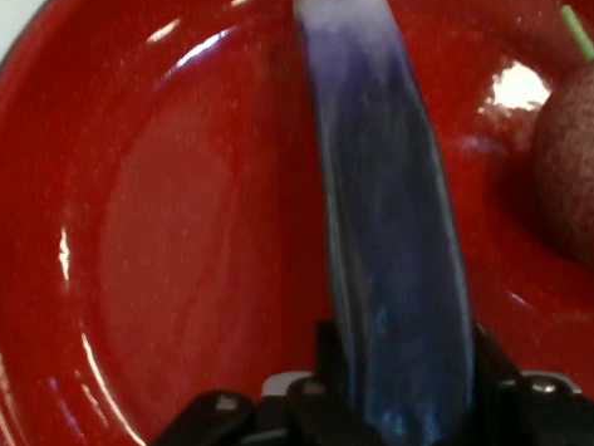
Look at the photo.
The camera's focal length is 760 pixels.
Q1. The point at (276, 191) vs the point at (490, 354): is the first one nearer the camera? Reply YES or NO.
A1. NO

Q2. Between the point at (4, 27) and the point at (579, 432), which is further from where the shot was taken?
A2. The farther one is the point at (4, 27).

Q3. What depth would a depth sensor at the camera report for the point at (222, 352)? Report lengths in millimeters.
A3. The point at (222, 352) sits about 236mm away.

